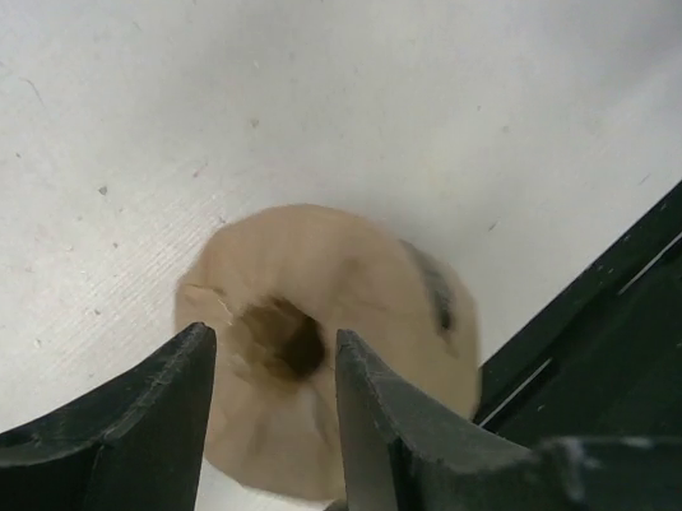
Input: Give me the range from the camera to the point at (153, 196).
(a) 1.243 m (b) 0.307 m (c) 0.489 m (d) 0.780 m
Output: (b) 0.307 m
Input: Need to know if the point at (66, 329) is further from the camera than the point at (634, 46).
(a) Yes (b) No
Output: (b) No
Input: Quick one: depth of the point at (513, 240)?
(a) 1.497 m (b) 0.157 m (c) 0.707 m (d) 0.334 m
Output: (d) 0.334 m
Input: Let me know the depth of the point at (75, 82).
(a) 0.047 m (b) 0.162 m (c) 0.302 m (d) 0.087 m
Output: (c) 0.302 m
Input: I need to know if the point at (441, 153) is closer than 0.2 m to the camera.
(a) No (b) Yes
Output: (a) No
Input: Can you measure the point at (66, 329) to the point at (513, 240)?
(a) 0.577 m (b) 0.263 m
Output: (b) 0.263 m
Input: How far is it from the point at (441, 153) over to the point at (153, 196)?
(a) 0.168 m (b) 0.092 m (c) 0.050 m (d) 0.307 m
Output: (a) 0.168 m
